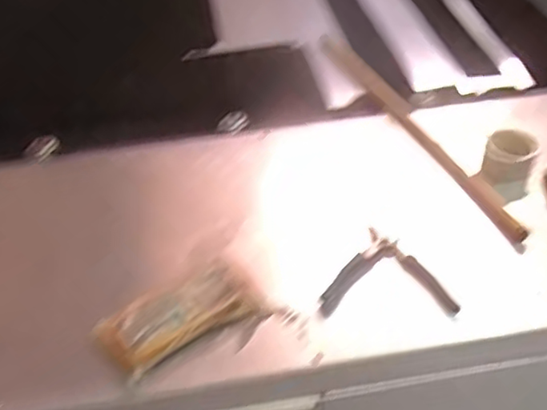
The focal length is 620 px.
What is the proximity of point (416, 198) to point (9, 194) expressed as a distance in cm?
65.7

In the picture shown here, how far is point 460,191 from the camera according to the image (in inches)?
38.67

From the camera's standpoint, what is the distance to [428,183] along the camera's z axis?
0.999 m

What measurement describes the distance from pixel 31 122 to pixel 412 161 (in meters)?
0.863

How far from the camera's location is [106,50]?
1.898 m

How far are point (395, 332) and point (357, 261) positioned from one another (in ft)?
0.393

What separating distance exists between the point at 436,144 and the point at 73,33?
122.9cm

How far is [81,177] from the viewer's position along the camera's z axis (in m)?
1.072

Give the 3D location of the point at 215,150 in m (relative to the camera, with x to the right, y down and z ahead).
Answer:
(-0.103, -0.096, 1.099)

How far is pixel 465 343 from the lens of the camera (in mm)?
807

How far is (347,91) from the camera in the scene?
1192 millimetres

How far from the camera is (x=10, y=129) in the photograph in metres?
1.381

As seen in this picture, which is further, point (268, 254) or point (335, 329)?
point (268, 254)

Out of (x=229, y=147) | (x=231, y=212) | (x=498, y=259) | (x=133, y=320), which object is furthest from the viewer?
(x=229, y=147)

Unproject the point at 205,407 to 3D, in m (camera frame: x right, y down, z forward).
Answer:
(-0.087, 0.260, 0.805)

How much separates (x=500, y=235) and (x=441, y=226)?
0.282 feet

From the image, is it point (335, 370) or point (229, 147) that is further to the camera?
point (229, 147)

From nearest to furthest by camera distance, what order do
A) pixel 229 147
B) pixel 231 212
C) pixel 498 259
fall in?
pixel 498 259 < pixel 231 212 < pixel 229 147

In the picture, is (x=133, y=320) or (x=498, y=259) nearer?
(x=133, y=320)

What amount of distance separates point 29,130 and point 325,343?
3.055 feet

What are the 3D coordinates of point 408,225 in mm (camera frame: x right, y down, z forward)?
(205, 31, 946)

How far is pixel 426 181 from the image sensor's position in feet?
3.295

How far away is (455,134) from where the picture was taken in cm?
109.0
